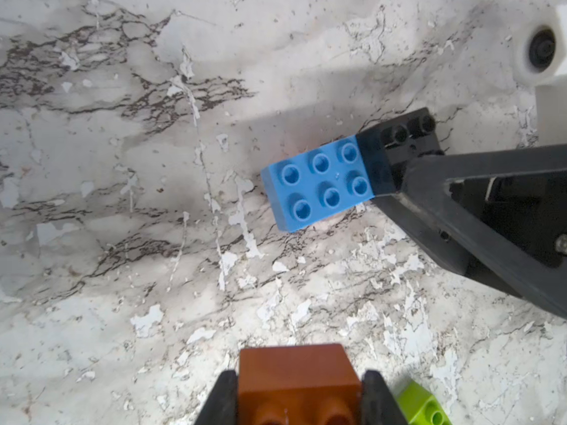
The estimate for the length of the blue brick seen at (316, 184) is 51 millimetres.
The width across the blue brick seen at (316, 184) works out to 32 millimetres.
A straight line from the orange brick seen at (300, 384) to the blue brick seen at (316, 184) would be 97 millimetres long.
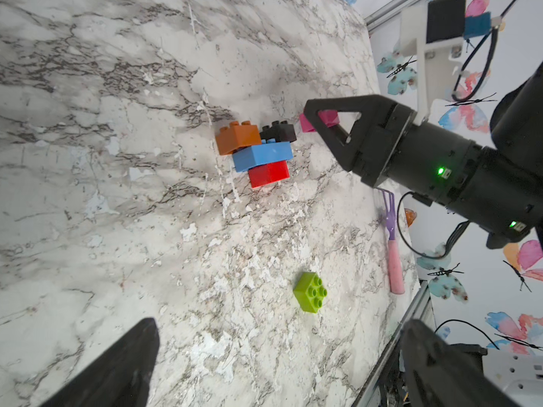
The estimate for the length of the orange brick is 43 millimetres.
